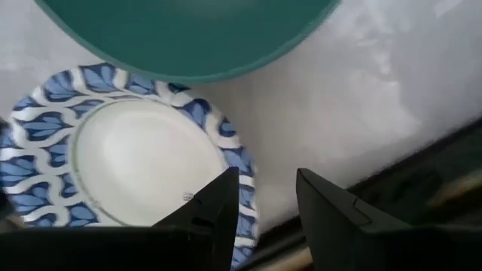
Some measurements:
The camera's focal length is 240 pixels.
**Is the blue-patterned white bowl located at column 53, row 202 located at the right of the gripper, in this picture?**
no

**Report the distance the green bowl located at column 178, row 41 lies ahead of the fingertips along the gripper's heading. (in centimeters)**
4.8cm.

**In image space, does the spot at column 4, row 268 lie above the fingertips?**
No.

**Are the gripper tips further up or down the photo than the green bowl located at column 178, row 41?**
In the photo, the gripper tips appear further down.

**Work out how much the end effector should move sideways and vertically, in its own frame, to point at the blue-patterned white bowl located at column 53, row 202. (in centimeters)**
It's 16.0cm left and 6.0cm down in the gripper's frame.

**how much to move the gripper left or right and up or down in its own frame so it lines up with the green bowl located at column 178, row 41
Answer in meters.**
The alignment correction needed for the green bowl located at column 178, row 41 in gripper coordinates is 0.046m left and 0.058m up.

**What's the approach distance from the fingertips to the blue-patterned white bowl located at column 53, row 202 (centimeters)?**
About 6.4cm along the axis.

